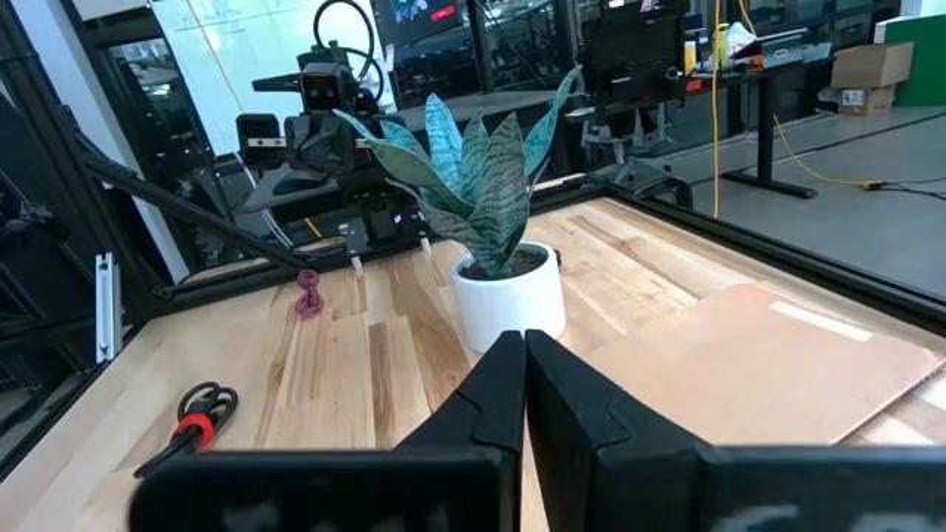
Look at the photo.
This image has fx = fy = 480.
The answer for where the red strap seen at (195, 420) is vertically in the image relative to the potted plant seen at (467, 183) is down.
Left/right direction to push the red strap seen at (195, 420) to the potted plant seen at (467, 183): right.
